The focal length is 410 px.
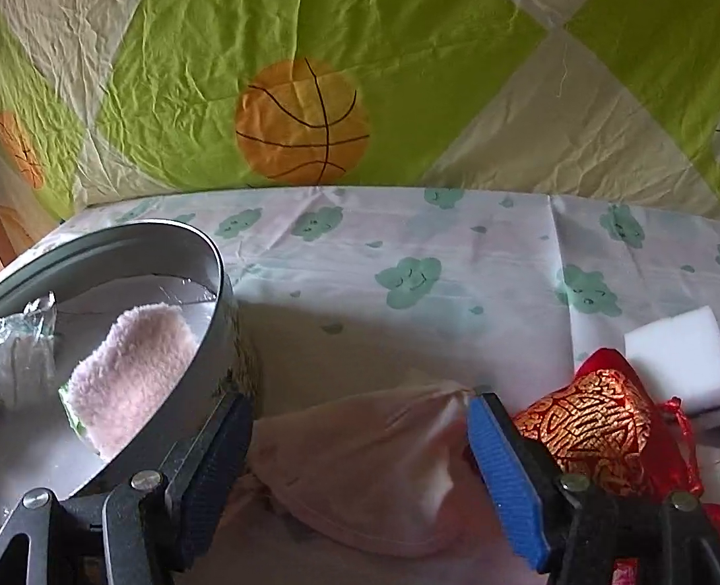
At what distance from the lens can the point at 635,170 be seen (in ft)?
1.068

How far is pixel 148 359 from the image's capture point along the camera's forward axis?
0.160 metres

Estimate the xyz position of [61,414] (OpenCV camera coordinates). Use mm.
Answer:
(-193, 79, 201)

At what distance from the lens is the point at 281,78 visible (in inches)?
13.77

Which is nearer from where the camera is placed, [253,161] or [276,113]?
[276,113]

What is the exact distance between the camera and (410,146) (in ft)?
1.260

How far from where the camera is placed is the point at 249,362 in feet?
0.656

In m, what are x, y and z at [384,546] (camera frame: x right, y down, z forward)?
(0.010, 0.099, 0.136)

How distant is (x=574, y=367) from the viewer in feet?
0.649

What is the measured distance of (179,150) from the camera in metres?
0.436

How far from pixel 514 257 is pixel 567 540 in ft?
0.848

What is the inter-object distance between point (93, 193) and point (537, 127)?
2.056ft

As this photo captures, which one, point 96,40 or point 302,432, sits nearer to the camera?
point 302,432

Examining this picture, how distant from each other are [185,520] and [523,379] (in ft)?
0.588

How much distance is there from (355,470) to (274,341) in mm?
115

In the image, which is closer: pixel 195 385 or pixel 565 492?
pixel 565 492

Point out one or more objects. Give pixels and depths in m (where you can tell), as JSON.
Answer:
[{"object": "white sponge block", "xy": [676, 361], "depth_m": 0.134}, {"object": "pale pink cloth pouch", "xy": [373, 466], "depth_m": 0.155}, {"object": "tray", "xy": [215, 269]}, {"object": "pink fluffy cloth", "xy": [135, 361], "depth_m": 0.156}]

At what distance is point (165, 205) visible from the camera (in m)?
0.485
